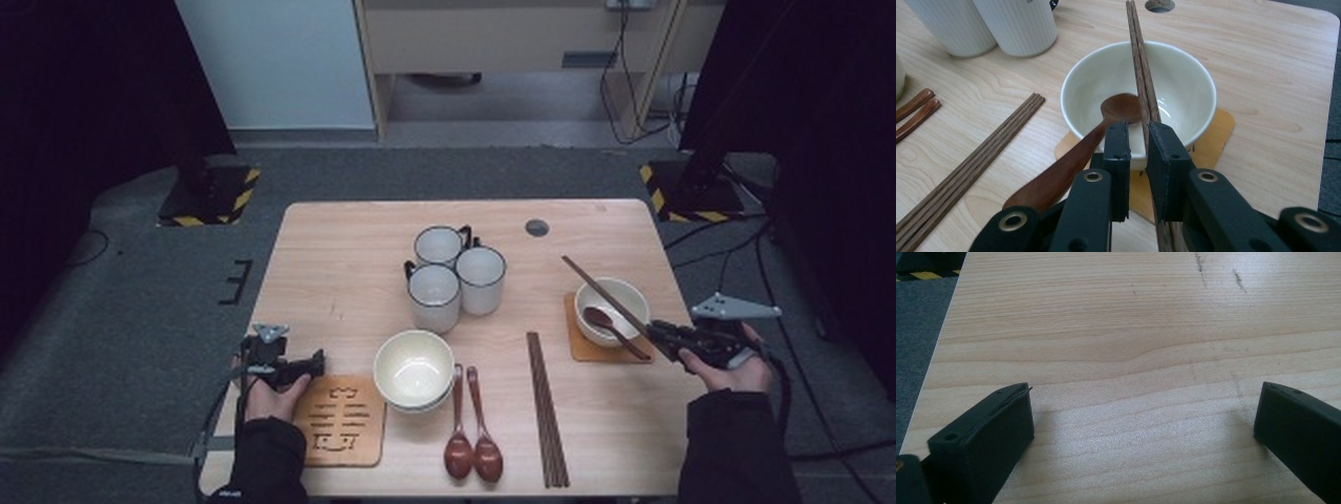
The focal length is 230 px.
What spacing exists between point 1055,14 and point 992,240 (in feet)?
1.315

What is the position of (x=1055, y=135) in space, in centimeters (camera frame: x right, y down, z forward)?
(-6.5, 1.1, 24.2)

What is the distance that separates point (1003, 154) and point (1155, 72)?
175 mm

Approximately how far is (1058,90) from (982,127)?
3.69 inches

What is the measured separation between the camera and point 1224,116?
0.236 m

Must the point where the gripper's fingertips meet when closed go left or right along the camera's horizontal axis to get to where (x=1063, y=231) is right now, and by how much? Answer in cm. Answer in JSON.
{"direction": "left", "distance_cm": 2.1}

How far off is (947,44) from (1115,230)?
1.064ft

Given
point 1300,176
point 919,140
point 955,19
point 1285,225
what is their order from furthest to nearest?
point 955,19, point 919,140, point 1300,176, point 1285,225

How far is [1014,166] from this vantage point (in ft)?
0.736

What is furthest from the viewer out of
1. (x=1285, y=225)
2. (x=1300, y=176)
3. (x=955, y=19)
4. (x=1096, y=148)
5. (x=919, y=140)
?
(x=955, y=19)

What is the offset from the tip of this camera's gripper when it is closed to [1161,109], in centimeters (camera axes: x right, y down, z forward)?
(3.5, -2.3, 11.9)

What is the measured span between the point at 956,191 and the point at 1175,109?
22.0cm

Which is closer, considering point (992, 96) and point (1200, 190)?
point (1200, 190)

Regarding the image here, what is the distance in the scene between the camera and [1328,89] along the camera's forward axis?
0.253 metres

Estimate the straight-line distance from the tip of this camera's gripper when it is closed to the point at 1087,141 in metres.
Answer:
0.032

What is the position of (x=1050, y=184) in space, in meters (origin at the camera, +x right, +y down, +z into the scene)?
(-0.028, 0.024, 0.092)

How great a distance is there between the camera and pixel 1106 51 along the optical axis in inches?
8.31

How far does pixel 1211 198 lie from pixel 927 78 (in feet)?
1.272

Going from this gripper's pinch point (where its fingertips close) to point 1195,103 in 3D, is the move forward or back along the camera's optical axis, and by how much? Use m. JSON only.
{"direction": "forward", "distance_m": 0.085}

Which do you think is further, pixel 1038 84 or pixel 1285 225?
pixel 1038 84

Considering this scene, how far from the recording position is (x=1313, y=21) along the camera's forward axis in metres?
0.323

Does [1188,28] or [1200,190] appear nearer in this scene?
[1200,190]

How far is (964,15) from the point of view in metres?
0.283

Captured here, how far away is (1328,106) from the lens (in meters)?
0.235

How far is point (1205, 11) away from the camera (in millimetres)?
357

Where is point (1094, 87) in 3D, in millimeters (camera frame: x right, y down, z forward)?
(-22, -37, 219)

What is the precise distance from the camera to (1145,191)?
0.198 meters
